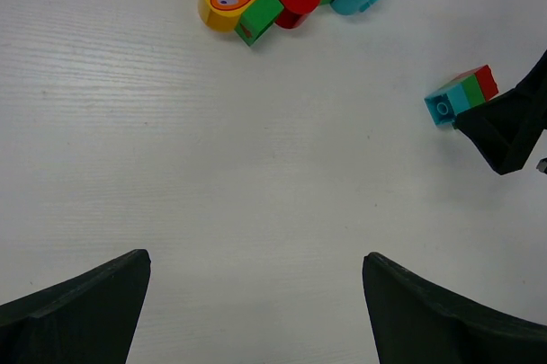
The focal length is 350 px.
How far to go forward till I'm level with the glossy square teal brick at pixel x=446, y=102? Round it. Close to 0.22 meters.
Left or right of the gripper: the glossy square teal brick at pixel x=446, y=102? Looks like right.
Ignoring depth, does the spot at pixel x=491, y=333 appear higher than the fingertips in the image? No.
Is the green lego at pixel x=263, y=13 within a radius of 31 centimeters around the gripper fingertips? Yes.
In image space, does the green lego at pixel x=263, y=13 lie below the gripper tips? No.
